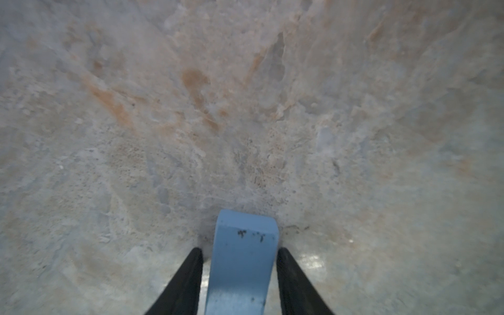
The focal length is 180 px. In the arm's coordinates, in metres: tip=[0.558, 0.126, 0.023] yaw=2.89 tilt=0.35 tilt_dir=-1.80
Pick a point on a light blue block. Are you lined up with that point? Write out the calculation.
Light blue block: pixel (245, 242)
Spot straight below the gripper: (242, 258)
Error right in the picture ≈ 0.002 m
Error up in the picture ≈ 0.017 m
Picture right, in the arm's axes = (cos(yaw), sin(yaw)) = (cos(2.89), sin(2.89)) = (-0.969, 0.249)
Picture up, in the arm's axes = (-sin(yaw), cos(yaw)) = (-0.249, -0.969)
Move = error right · picture right + error up · picture up = 0.002 · (-0.969, 0.249) + 0.017 · (-0.249, -0.969) = (-0.006, -0.016) m
Goal = tip + move = (0.558, 0.126) + (-0.006, -0.016) = (0.552, 0.110) m
Length of the move = √((-0.006)² + (-0.016)²) = 0.017 m
Lined up (within 0.02 m)? 0.017 < 0.02, so yes
